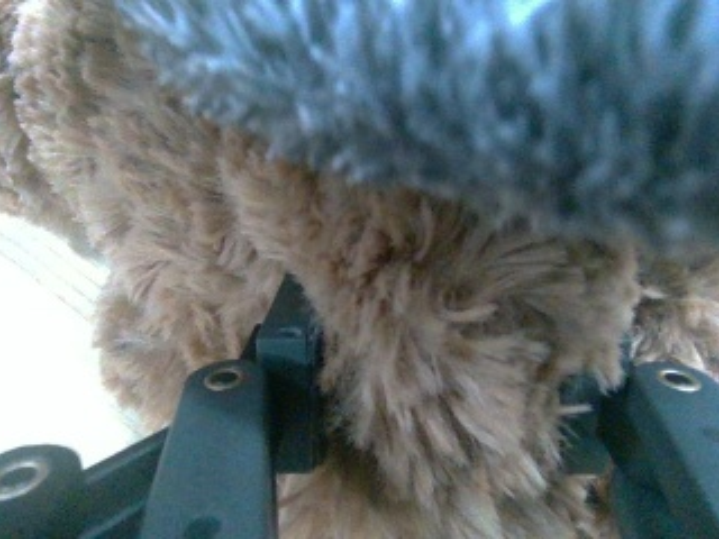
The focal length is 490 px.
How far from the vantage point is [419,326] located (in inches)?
2.74

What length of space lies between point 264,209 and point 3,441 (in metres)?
0.109

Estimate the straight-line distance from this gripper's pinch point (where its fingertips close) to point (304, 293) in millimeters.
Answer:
39

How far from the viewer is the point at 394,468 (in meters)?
0.073

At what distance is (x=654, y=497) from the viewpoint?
0.063 meters

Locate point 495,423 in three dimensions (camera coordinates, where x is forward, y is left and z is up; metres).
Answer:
(0.069, -0.020, -0.022)

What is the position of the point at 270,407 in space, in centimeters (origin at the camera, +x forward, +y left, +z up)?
(6.8, 1.2, -1.9)

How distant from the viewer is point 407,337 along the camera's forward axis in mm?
70

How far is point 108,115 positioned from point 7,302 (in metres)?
0.108

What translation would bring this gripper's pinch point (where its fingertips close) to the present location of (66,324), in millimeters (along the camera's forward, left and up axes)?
(48, 107, -11)

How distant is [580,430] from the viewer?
72 millimetres

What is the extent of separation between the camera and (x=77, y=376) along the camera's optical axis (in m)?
0.146

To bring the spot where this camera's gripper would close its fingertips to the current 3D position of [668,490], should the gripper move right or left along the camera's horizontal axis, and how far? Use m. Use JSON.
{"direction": "right", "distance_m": 0.022}

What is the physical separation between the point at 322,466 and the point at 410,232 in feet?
0.136

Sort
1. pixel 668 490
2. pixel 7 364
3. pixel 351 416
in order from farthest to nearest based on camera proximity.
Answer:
pixel 7 364, pixel 351 416, pixel 668 490

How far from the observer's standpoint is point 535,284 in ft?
0.222

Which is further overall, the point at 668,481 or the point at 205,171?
the point at 205,171

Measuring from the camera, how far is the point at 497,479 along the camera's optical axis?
7.1 cm

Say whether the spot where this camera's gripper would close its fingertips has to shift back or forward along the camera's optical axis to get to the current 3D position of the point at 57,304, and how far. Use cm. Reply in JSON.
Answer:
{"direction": "forward", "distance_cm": 5.4}

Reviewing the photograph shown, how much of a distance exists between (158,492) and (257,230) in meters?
0.040

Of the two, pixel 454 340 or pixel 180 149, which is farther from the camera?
pixel 180 149

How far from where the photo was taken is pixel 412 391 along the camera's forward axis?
0.231ft

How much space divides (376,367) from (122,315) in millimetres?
59

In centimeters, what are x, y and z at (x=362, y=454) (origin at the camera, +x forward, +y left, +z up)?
(7.7, -0.1, -2.9)

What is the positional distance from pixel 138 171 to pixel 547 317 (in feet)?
0.255

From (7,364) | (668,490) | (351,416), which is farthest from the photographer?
(7,364)

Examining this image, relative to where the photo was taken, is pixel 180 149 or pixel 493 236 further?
pixel 180 149
